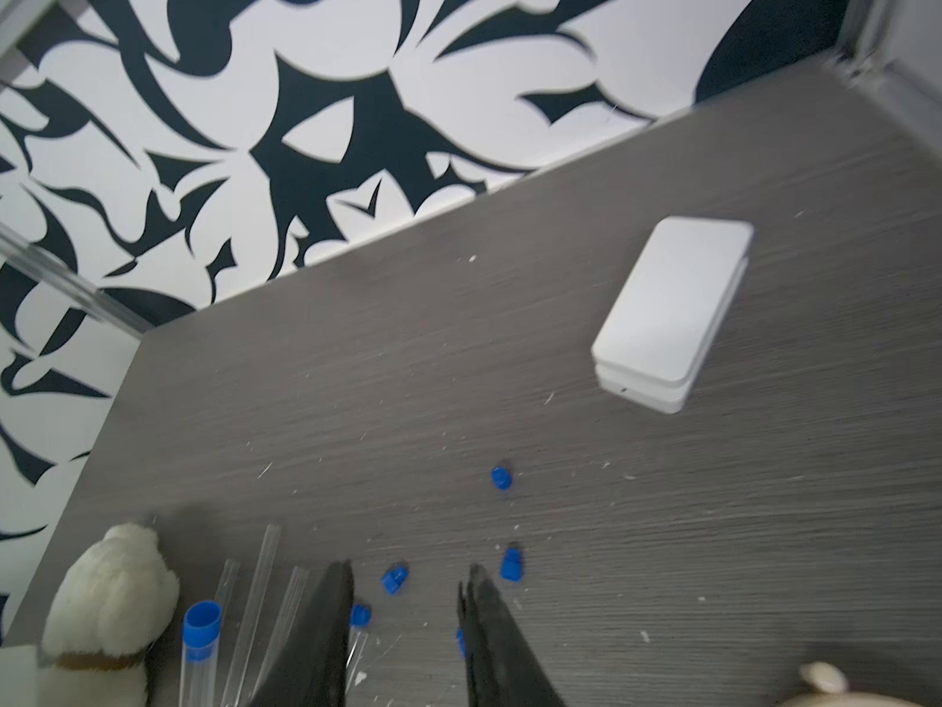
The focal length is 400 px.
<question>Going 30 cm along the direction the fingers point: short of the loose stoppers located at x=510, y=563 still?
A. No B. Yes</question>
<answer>A</answer>
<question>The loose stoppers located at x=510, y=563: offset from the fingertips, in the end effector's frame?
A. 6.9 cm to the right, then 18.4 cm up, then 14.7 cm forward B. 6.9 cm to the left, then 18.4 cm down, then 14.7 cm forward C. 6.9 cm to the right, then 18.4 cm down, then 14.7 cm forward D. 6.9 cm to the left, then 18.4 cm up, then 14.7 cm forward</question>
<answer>C</answer>
